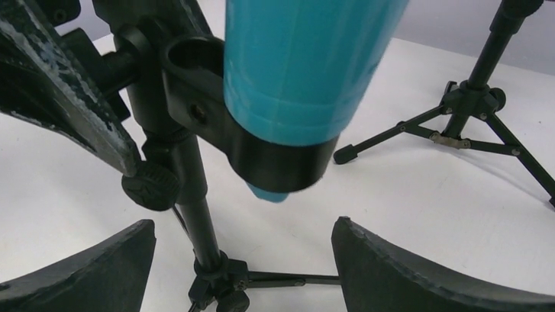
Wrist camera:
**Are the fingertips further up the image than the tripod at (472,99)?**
no

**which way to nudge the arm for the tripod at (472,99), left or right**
right

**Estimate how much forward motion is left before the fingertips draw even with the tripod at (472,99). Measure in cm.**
14.9 cm

